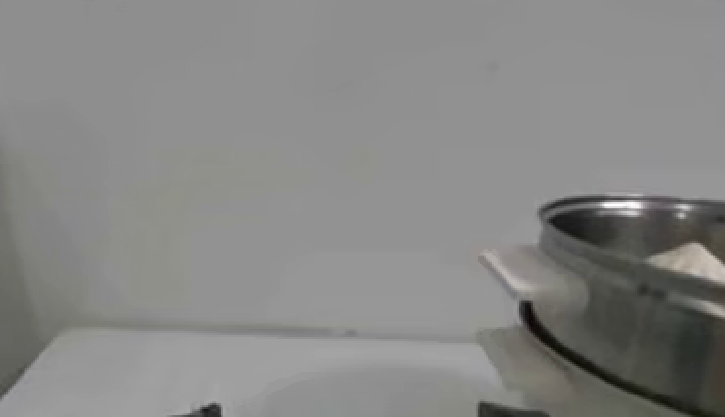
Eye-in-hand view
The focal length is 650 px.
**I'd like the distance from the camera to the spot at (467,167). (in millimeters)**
The distance from the camera to the spot at (467,167) is 740 millimeters.

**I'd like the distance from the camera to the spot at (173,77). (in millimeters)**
The distance from the camera to the spot at (173,77) is 690 millimeters.

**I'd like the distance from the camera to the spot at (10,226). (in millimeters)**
The distance from the camera to the spot at (10,226) is 708 millimeters.

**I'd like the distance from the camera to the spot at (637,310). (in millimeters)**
The distance from the camera to the spot at (637,310) is 351 millimeters.

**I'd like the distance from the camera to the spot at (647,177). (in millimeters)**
The distance from the camera to the spot at (647,177) is 762 millimeters.

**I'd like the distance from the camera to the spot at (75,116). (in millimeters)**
The distance from the camera to the spot at (75,116) is 689 millimeters.

